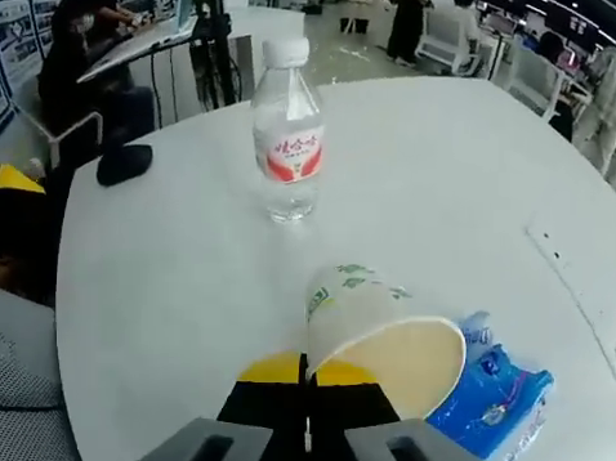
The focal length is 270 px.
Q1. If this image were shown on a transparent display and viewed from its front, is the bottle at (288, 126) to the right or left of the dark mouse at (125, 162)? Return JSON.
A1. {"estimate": "right"}

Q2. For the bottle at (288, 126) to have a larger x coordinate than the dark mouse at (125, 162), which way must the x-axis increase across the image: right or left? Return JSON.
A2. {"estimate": "right"}

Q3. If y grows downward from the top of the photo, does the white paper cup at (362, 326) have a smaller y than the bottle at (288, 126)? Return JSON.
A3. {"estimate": "no"}

